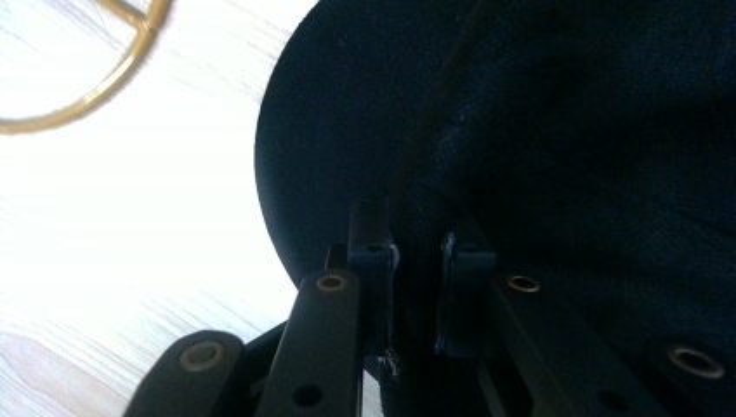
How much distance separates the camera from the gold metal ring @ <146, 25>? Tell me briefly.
About 14.5 cm.

